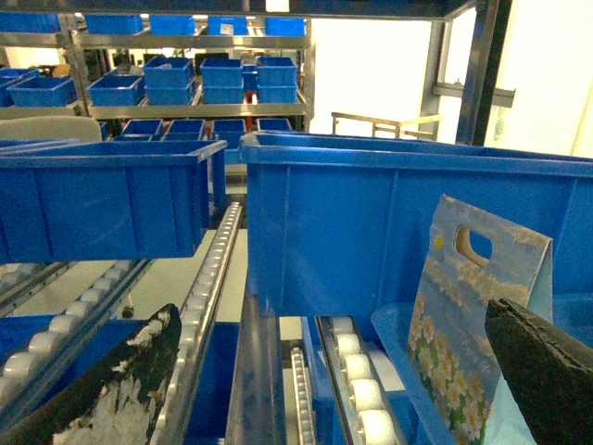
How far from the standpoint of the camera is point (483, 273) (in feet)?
0.78

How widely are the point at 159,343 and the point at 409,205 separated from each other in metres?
0.31

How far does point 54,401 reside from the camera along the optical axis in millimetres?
66

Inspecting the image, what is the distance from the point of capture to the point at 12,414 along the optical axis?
324 millimetres

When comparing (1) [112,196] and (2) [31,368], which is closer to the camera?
(2) [31,368]

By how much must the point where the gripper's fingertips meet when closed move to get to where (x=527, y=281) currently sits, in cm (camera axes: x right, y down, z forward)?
(11.0, 0.5, 10.0)

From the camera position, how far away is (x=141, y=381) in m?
0.08

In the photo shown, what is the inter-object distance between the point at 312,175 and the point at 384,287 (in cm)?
14.3

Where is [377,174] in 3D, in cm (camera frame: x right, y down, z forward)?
(6.6, -5.1, 34.8)

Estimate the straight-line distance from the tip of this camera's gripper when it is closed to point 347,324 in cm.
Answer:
32.9

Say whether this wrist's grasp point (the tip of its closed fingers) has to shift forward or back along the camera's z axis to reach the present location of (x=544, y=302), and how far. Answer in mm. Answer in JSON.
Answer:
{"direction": "forward", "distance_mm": 101}

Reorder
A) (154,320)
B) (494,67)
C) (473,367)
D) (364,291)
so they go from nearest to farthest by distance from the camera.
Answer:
(154,320) < (473,367) < (364,291) < (494,67)

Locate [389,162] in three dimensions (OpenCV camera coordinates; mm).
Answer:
(75, -61, 339)

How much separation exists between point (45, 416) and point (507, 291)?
0.22m

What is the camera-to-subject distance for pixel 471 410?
234 mm

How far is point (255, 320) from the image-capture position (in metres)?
0.38

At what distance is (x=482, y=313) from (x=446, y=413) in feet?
0.28

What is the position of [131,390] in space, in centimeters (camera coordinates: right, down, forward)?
(-3.6, 3.3, 7.5)

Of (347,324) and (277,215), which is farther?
(347,324)

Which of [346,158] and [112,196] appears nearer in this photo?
[346,158]

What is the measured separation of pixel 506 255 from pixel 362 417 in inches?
6.54

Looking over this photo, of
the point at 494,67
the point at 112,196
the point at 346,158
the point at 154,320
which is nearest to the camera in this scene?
the point at 154,320

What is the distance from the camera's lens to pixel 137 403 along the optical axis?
0.08 meters

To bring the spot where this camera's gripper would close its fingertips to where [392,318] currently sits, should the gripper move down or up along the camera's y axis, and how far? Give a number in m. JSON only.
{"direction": "down", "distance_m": 0.066}

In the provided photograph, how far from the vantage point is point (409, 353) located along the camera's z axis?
0.34 meters

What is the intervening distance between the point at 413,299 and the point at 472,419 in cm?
17.4

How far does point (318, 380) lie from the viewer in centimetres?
87.1
